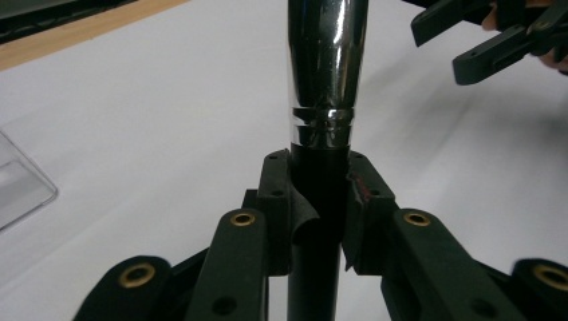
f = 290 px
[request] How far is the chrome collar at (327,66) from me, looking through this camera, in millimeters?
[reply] That's 74 mm.
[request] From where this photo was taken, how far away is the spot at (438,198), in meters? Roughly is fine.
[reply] Around 0.23 m.
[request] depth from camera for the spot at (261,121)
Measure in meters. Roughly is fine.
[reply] It's roughly 0.27 m from the lens.
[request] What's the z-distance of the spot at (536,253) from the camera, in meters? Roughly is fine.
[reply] Around 0.20 m.
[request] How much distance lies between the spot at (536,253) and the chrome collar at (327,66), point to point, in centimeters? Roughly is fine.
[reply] Roughly 23 cm in a straight line.
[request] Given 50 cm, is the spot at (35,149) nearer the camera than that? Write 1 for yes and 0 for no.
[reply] 1
